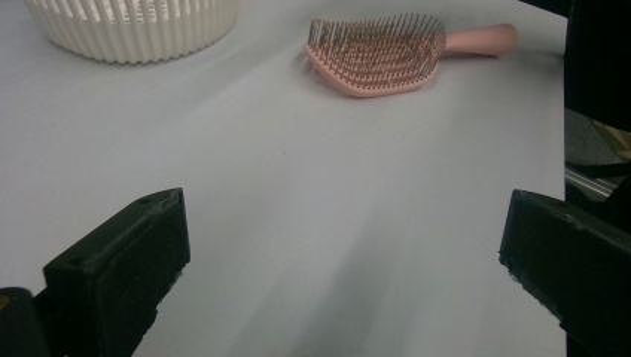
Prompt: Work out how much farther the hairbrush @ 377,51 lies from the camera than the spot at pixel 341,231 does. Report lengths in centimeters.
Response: ~10.3 centimeters.

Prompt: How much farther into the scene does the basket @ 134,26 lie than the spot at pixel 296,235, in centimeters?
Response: ~3.4 centimeters.

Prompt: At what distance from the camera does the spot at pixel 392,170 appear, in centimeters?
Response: ~20.8 centimeters.

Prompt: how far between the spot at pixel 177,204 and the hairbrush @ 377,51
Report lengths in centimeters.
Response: ~24.1 centimeters.

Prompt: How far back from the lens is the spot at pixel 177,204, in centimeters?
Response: ~8.4 centimeters.

